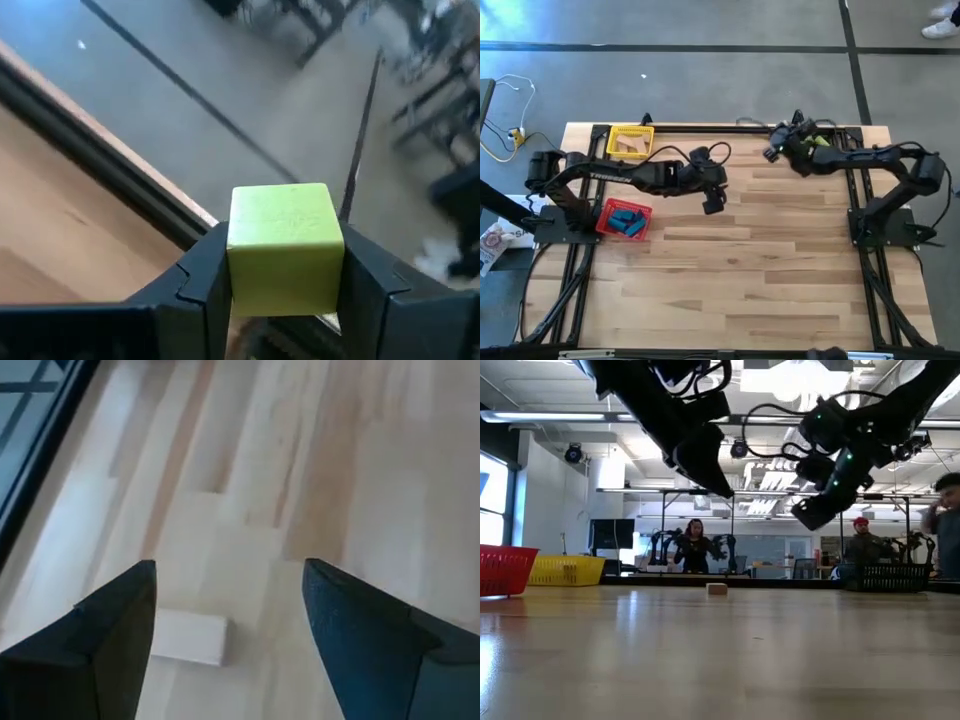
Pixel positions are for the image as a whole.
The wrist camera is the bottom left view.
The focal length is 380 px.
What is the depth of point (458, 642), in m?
0.06
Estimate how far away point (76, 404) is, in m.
0.39
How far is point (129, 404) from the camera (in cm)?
36.9
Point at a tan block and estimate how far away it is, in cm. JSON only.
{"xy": [188, 638], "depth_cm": 24.4}
